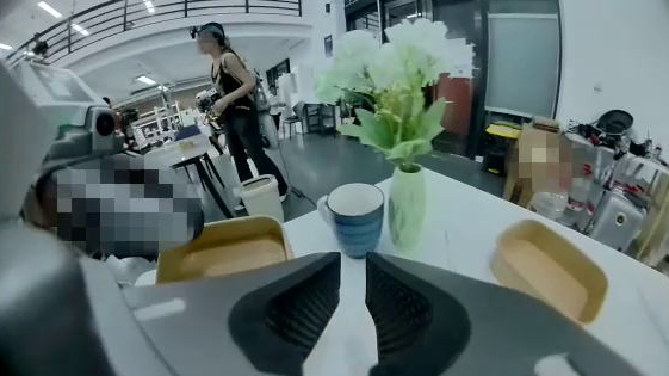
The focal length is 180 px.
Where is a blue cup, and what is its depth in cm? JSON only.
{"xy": [355, 215], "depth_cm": 20.4}
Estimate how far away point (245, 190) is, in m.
1.174
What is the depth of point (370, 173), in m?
2.201
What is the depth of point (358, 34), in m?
0.136
